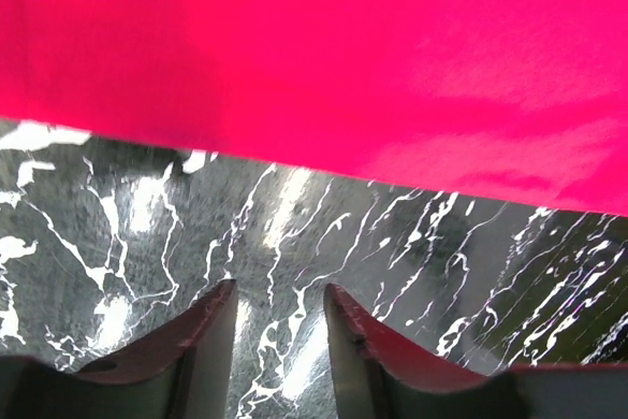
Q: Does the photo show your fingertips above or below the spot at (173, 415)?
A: The fingertips appear above the spot at (173, 415) in the photo.
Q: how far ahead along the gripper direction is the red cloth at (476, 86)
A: About 9.6 centimeters, forward only.
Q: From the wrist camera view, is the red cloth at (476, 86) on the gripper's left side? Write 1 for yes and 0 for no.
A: 0
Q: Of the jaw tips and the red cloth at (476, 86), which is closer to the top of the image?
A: The red cloth at (476, 86) is nearer the top of the image than the jaw tips.
